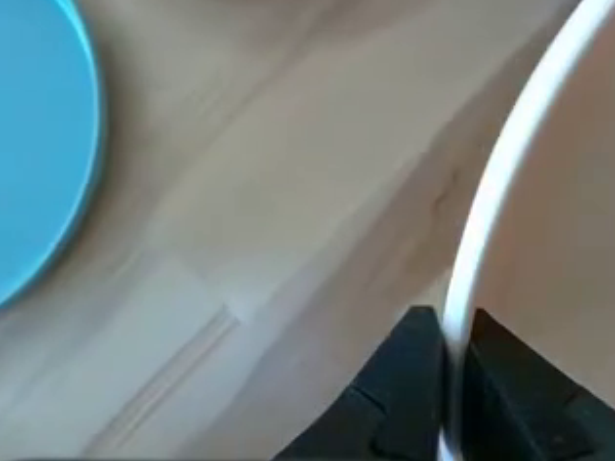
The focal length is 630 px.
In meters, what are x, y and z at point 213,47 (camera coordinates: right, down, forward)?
(-0.039, -0.079, 0.281)

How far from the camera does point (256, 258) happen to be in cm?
27.5

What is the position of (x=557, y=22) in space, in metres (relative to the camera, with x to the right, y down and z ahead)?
(0.103, -0.086, 0.249)

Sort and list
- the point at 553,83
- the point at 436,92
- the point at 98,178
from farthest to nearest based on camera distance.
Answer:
the point at 98,178 > the point at 436,92 > the point at 553,83

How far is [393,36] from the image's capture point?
264 millimetres

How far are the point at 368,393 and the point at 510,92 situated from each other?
210mm

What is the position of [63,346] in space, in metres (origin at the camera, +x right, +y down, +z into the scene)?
(-0.105, 0.051, 0.293)

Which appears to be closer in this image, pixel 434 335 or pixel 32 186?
pixel 434 335

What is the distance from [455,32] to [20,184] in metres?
0.200

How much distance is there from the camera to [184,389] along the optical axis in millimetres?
281

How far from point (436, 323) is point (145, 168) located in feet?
0.700

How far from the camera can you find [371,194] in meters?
0.265

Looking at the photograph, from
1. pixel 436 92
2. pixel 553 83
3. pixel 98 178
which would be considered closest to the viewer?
pixel 553 83

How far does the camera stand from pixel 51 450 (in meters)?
0.293

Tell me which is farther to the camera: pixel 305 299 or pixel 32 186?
pixel 32 186

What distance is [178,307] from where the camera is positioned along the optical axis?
0.282m

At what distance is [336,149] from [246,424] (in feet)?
0.403

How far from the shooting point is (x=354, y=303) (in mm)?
265

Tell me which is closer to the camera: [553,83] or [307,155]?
[553,83]

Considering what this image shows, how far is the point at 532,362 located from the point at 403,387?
19mm

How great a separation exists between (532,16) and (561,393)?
0.723 feet

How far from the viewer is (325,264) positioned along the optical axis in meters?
0.268

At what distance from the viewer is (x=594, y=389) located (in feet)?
0.378
